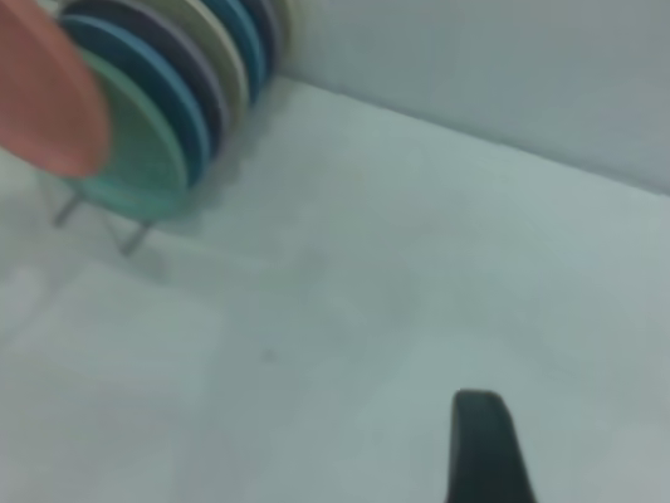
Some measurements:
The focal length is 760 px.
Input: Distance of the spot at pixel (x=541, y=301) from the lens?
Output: 710mm.
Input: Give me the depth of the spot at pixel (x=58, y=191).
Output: 800mm.
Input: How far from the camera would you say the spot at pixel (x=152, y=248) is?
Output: 757mm.
